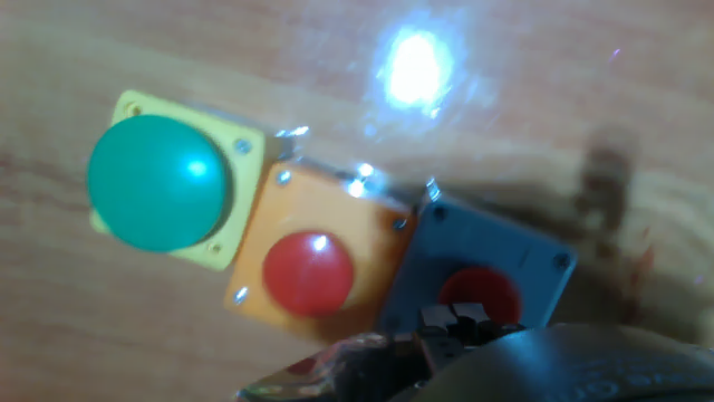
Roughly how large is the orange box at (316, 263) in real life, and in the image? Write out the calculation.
Actual span ≈ 7.6 cm
Edge pixels: (292, 331), (345, 187)
Span in pixels = sqrt((345 - 292)^2 + (331 - 187)^2) = 153 px
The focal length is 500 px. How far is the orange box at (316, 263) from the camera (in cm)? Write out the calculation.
Distance = focal length * actual span / span in pixels = 500 * 7.6 / 153 = 24.8 cm
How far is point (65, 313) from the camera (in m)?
0.328
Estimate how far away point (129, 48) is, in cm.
29.9
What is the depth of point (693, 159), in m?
0.284
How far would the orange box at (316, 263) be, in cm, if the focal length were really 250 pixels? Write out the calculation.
Distance = focal length * actual span / span in pixels = 250 * 7.6 / 153 = 12.4 cm
